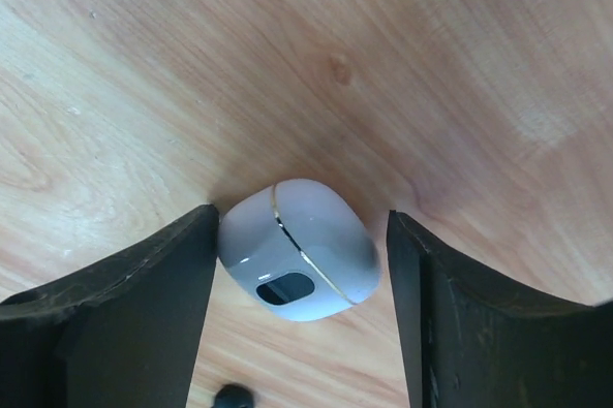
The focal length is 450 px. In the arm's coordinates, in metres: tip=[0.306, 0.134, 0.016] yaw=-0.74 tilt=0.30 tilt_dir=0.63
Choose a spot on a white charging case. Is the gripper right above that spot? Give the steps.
White charging case: at (296, 245)
Where the gripper would land: (300, 219)
Gap right in the picture ≈ -0.001 m
Gap up in the picture ≈ 0.009 m, ignoring height (the point only appears below the landing spot because of the viewpoint)
Picture right, in the arm's axes = (cos(yaw), sin(yaw)) = (cos(-0.74), sin(-0.74)) = (0.738, -0.674)
Picture up, in the arm's axes = (-sin(yaw), cos(yaw)) = (0.674, 0.738)
Move = gap right × picture right + gap up × picture up = -0.001 × (0.738, -0.674) + 0.009 × (0.674, 0.738) = (0.005, 0.007) m
New position = tip + move = (0.306, 0.134) + (0.005, 0.007) = (0.311, 0.141) m
Distance to move = √(0.005² + 0.007²) = 0.009 m
Lined up (within 0.02 m)? 0.009 < 0.02, so yes
